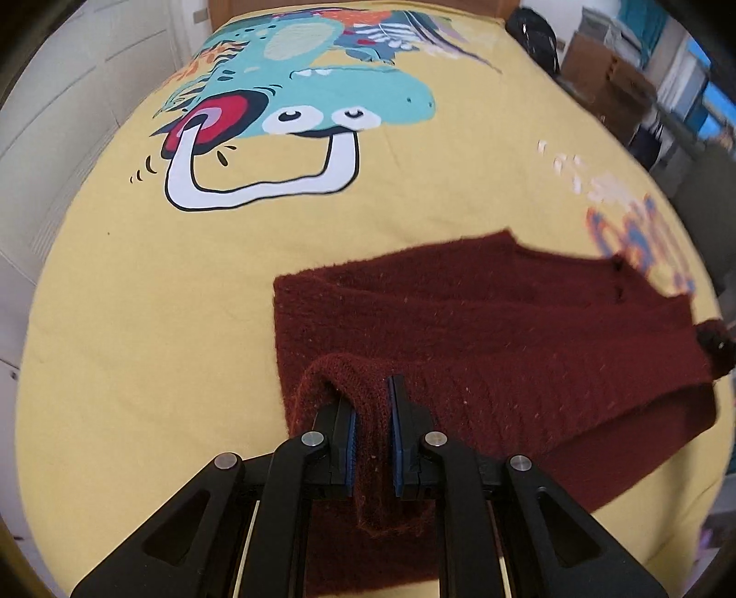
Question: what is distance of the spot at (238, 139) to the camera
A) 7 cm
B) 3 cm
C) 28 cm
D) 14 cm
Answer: C) 28 cm

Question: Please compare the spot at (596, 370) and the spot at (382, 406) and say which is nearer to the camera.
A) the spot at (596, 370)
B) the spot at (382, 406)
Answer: B) the spot at (382, 406)

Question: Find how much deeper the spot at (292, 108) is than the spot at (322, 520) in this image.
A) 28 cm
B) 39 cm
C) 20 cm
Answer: C) 20 cm

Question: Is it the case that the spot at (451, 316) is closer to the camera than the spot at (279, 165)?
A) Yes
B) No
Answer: A) Yes

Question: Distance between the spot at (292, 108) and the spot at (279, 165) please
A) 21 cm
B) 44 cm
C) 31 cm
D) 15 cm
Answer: D) 15 cm

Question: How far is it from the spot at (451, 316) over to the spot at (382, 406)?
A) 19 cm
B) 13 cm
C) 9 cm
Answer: C) 9 cm

